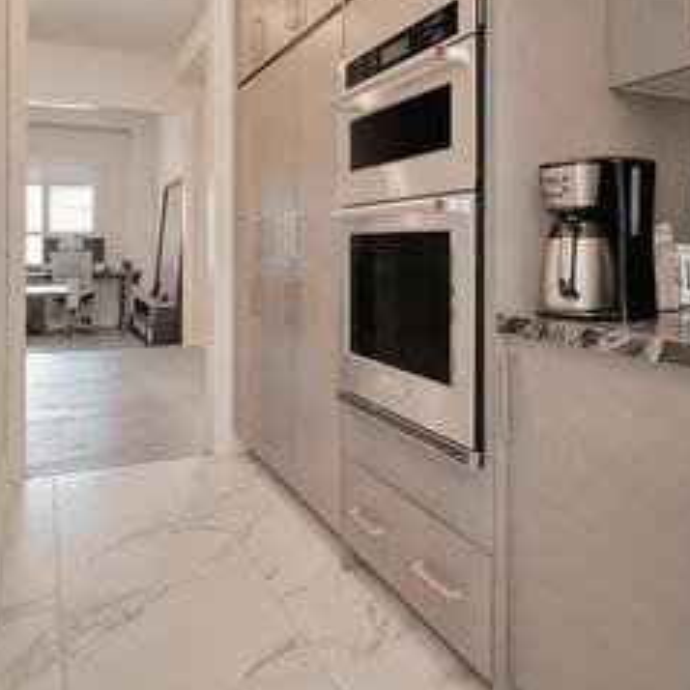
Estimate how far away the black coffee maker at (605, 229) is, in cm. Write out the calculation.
Edge pixels: (598, 156), (598, 319)
True span ≈ 33.2 cm
Span in the image = 319 - 156 = 163 px
Focal length ≈ 710 px
Distance from the camera = focal length × true span / span in the image = 710 × 33.2 / 163 = 144.6 cm
